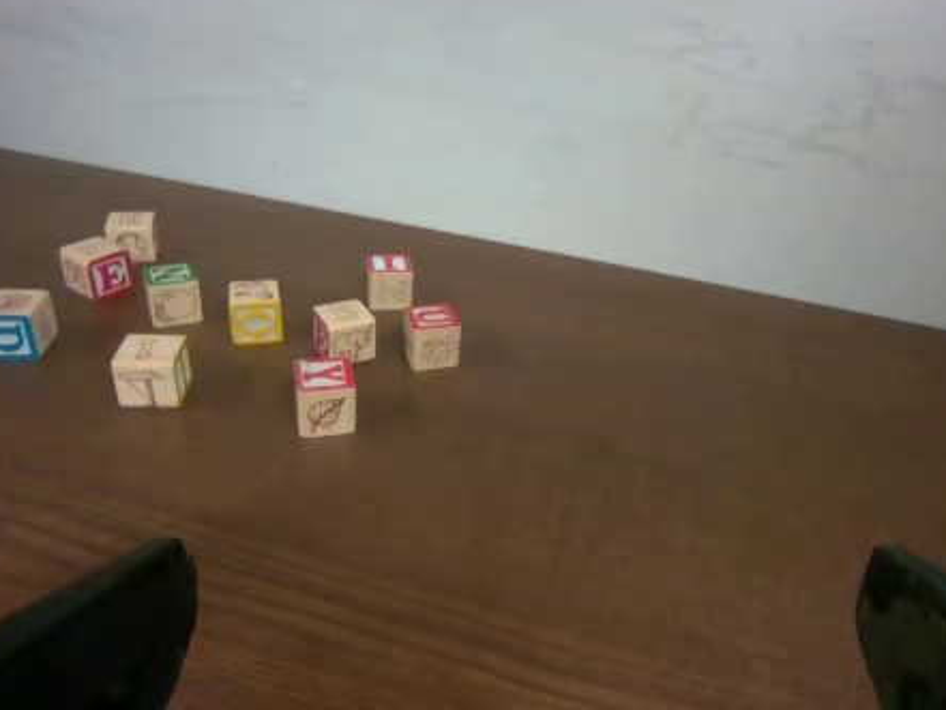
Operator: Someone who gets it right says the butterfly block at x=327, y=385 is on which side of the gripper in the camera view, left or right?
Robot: left
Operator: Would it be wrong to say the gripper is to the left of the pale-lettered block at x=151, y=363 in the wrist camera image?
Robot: yes
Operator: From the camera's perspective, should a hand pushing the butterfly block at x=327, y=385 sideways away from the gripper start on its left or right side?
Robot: right
